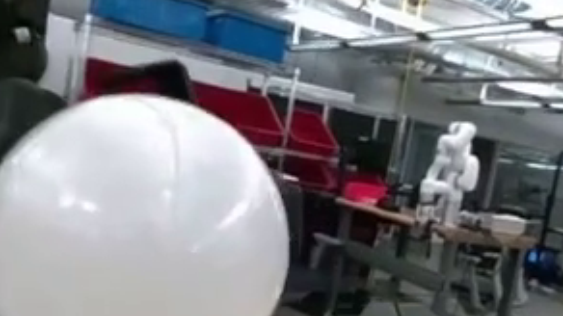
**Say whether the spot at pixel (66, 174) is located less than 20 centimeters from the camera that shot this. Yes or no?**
yes

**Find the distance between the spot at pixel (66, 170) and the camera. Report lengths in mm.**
111

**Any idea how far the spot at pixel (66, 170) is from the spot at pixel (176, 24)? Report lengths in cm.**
335.7

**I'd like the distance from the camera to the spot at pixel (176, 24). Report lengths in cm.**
335.9

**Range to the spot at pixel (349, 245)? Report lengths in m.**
4.015

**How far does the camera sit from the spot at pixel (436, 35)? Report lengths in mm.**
5493

